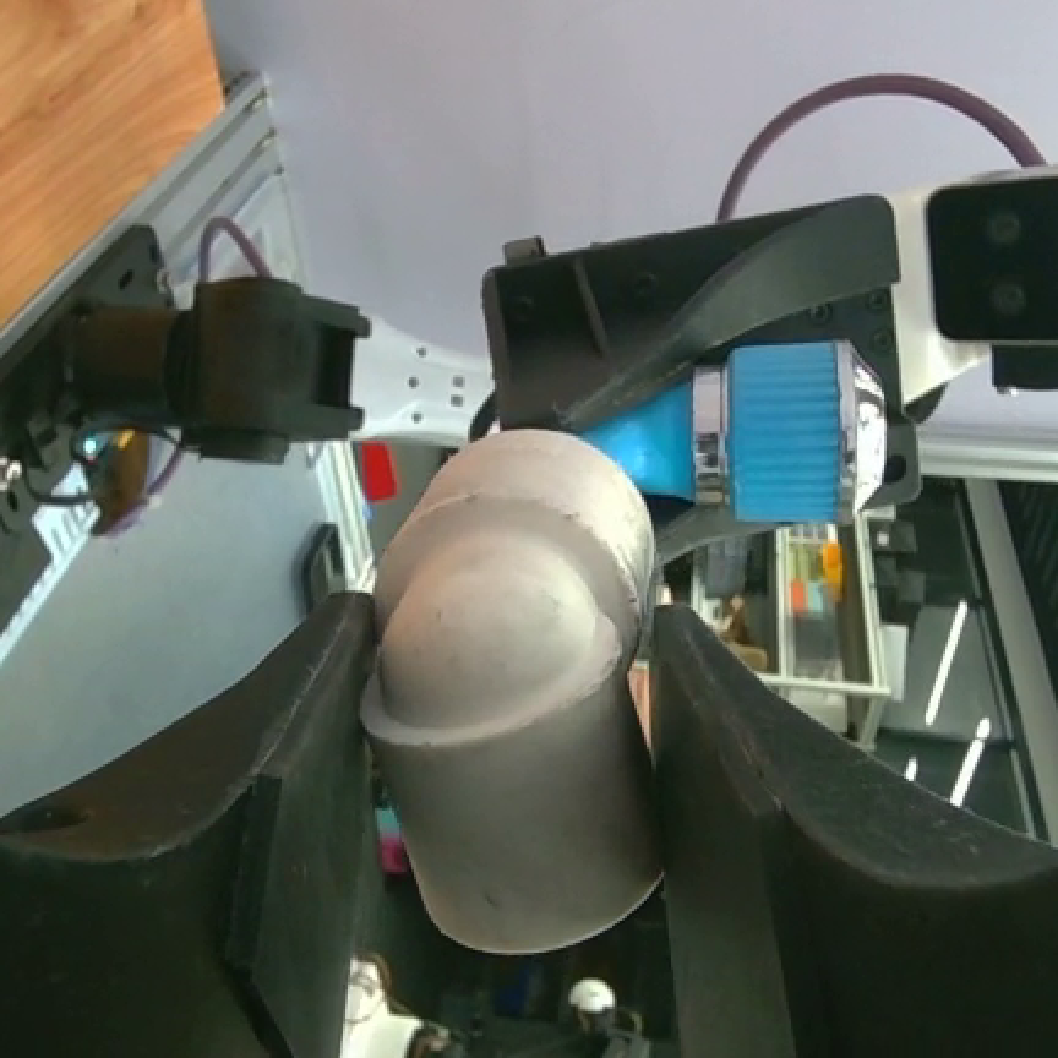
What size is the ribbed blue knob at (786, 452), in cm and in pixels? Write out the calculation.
True size ≈ 3.5 cm
Endpoints: (786, 346), (786, 522)
Size in the image = 522 - 346 = 176 px
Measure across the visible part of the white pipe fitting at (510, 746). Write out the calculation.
True size ≈ 6.7 cm
Endpoints: (503, 434), (515, 953)
Size in the image = √((515 - 503)² + (953 - 434)²) = 519 px
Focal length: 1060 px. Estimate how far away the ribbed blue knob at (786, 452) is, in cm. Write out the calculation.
Distance from the camera = focal length · true size / size in the image = 1060 · 3.5 / 176 = 21.1 cm
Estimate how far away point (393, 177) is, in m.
0.799
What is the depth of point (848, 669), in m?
4.500
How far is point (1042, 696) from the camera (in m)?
4.424
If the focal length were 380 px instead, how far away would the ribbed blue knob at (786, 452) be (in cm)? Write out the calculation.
Distance from the camera = focal length · true size / size in the image = 380 · 3.5 / 176 = 7.6 cm
